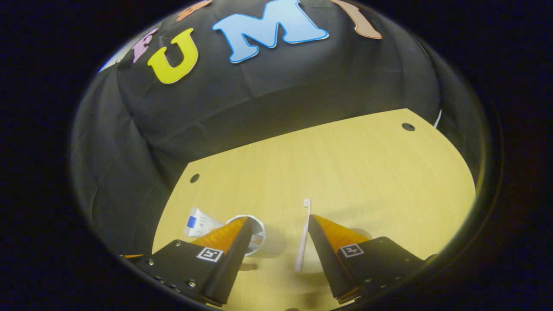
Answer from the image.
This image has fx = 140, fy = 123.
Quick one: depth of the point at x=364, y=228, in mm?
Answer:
195mm
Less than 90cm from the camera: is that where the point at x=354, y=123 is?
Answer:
yes
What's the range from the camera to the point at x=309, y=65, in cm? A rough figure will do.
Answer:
35cm
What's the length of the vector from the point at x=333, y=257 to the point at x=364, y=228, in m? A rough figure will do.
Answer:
0.20m
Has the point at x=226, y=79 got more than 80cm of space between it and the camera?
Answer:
no
